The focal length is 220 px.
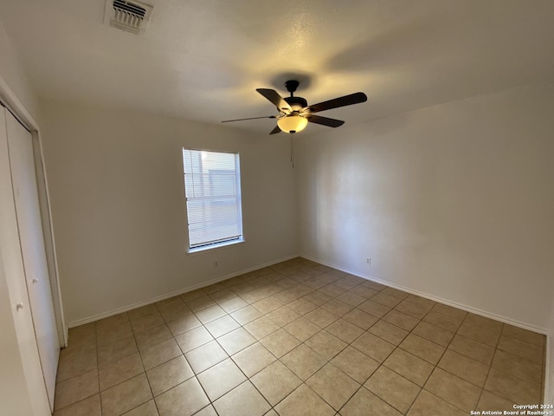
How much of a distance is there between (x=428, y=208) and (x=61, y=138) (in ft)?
14.4

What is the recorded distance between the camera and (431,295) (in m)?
3.02

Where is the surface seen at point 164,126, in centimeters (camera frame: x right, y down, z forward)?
(-151, -110, 302)

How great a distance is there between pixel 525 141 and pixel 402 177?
46.3 inches

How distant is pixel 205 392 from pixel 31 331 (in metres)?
1.22

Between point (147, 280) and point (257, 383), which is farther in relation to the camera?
point (147, 280)

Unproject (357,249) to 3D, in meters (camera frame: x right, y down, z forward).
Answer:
(1.35, 0.69, 3.79)

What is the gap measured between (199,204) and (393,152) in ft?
9.68

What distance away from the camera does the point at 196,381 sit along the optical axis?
1833mm

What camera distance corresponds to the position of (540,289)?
7.50 feet

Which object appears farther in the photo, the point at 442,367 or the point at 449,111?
the point at 449,111

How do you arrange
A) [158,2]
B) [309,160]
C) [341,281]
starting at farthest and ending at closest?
[309,160]
[341,281]
[158,2]

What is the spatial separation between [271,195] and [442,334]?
3067mm

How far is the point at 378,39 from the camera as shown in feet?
4.87

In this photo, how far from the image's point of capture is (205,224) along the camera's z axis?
355 cm

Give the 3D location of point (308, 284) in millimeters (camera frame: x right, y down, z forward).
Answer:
(497, 1206, 3529)

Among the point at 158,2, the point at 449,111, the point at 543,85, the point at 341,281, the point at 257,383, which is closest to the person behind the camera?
the point at 158,2

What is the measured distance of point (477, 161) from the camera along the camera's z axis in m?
2.54

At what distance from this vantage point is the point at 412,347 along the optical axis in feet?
7.07

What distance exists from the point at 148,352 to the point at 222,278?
1.61m

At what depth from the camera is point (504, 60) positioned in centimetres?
177

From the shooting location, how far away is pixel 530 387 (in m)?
1.71

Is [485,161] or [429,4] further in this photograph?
[485,161]
